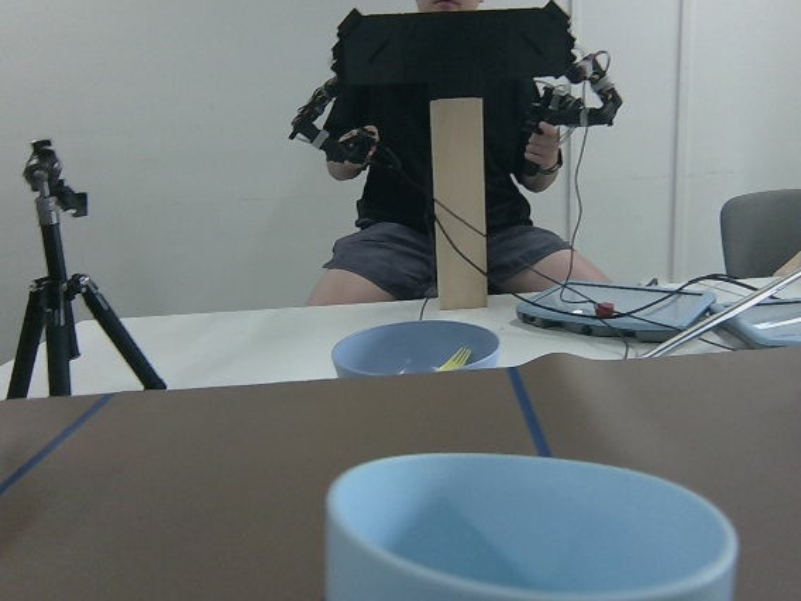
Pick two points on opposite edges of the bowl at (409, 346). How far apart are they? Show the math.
Physical size: about 19.6 cm
Opposite edges: (331, 352), (499, 341)
Size in the image = sqrt((499 - 331)^2 + (352 - 341)^2) = 168 px
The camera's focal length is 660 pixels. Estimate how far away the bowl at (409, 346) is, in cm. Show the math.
Distance from the camera = focal length * physical size / size in the image = 660 * 19.6 / 168 = 77.0 cm
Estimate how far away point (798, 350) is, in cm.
66.7
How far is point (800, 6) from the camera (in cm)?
246.6
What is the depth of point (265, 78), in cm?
235.7
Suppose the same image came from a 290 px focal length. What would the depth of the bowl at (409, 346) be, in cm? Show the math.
Distance from the camera = focal length * physical size / size in the image = 290 * 19.6 / 168 = 33.8 cm
